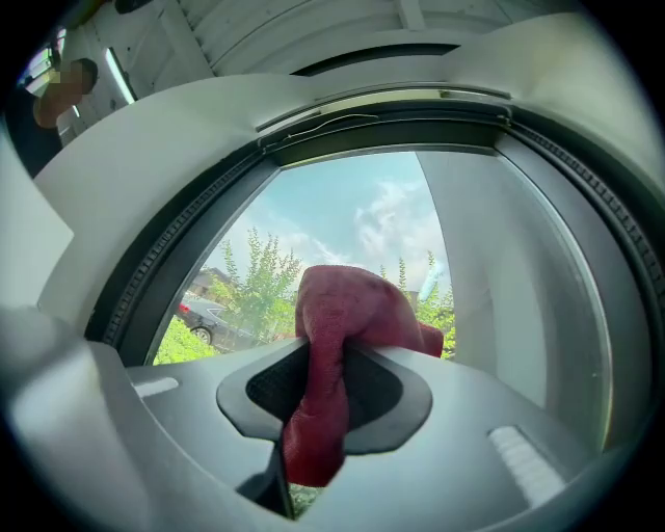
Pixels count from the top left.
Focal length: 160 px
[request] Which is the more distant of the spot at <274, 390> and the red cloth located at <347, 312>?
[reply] red cloth located at <347, 312>
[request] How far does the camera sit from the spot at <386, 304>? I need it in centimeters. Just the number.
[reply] 10.5
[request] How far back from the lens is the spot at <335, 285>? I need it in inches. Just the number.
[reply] 4.3
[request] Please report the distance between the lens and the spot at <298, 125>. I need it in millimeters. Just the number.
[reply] 346
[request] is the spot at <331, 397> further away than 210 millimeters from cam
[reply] no
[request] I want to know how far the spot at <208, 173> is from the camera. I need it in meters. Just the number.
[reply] 0.296
